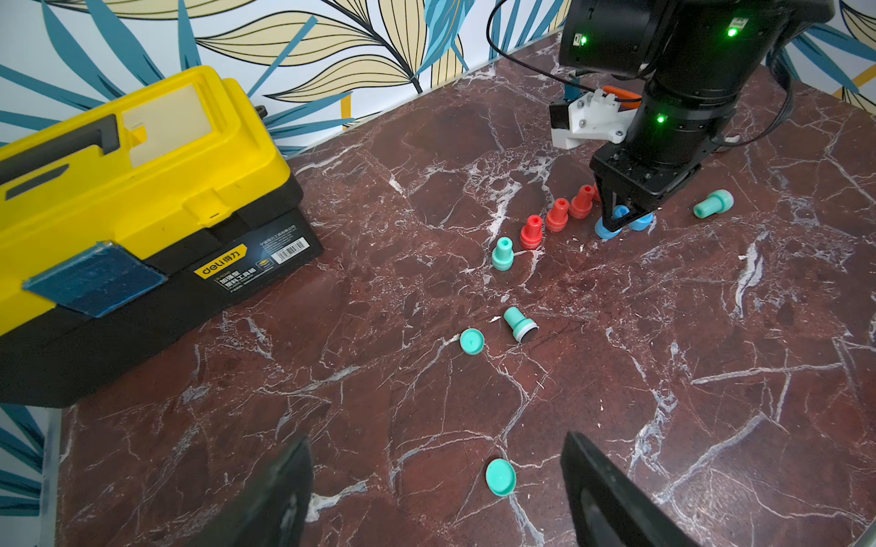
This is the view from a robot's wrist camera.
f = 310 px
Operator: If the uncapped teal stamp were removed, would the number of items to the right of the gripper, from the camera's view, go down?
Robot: yes
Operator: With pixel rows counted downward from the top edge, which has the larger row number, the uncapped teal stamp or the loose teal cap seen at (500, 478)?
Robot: the loose teal cap
